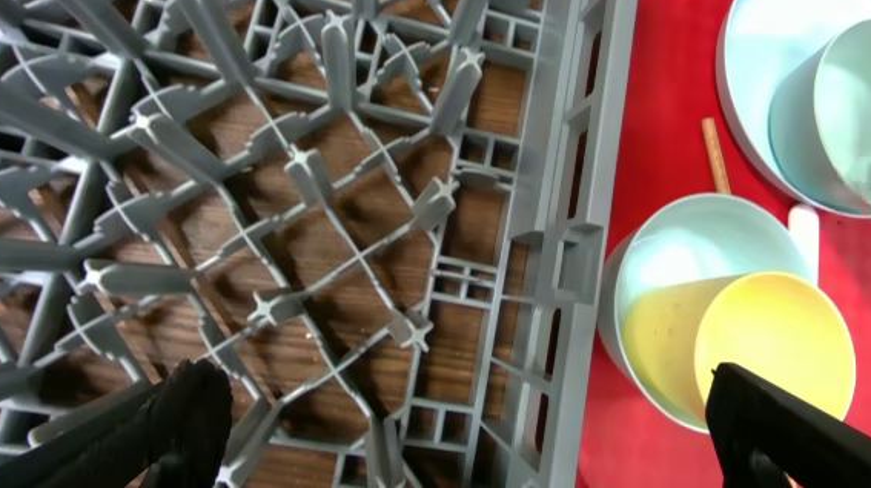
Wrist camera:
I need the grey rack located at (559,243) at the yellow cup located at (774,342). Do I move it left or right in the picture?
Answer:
right
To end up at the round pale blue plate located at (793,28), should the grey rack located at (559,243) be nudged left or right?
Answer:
right
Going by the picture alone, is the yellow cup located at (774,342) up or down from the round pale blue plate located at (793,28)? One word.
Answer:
down
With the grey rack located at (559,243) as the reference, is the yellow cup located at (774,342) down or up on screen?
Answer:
down
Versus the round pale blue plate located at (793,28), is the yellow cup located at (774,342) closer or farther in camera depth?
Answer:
closer
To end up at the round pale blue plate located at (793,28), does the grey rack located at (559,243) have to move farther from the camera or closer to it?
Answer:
farther
